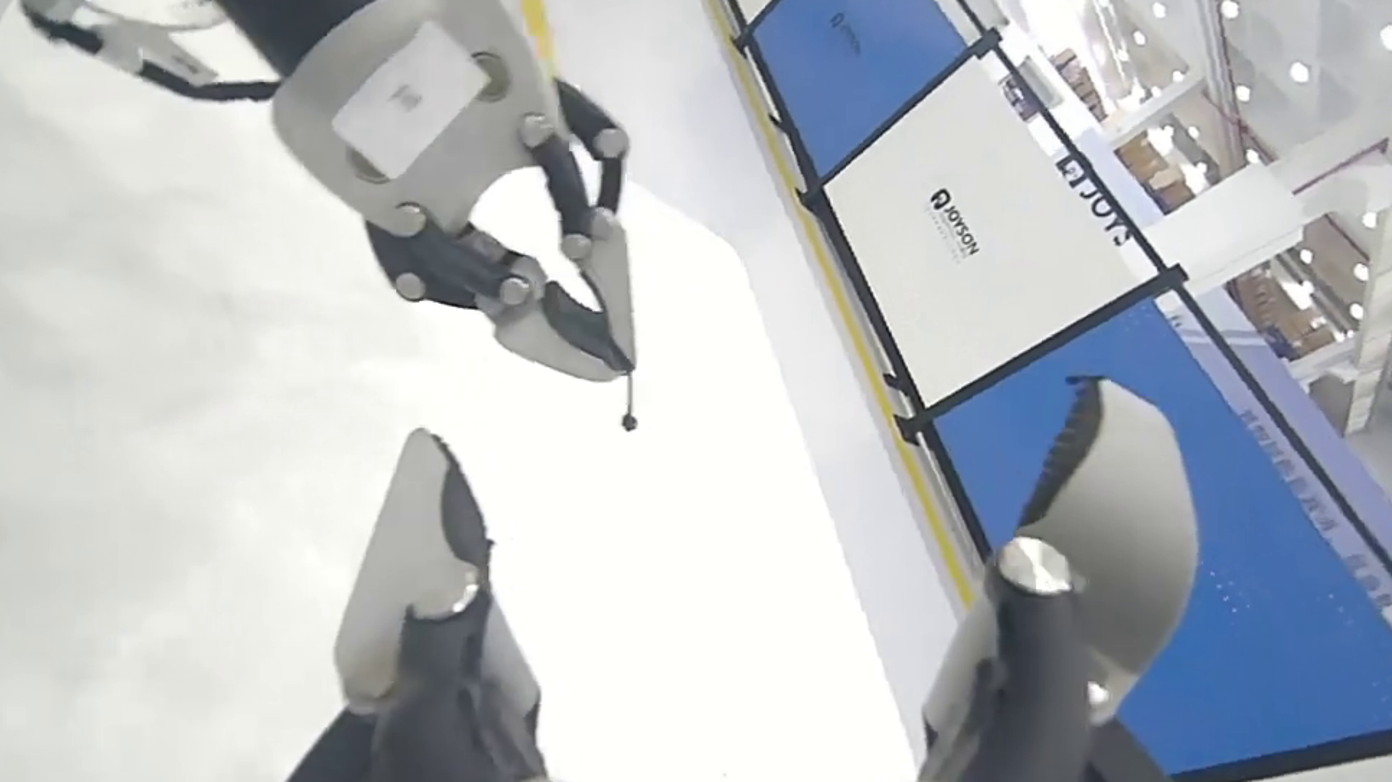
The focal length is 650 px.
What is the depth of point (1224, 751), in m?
1.773
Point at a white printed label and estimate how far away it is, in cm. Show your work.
Pixel: (431, 78)
Edge pixels: (358, 153), (462, 46)
Size in pixels = sqrt((462 - 358)^2 + (153 - 46)^2) = 149 px
Physical size ≈ 4.0 cm
Depth = focal length * physical size / size in pixels = 650 * 4.0 / 149 = 17.4 cm
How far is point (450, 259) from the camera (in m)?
0.186
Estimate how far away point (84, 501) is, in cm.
22.8
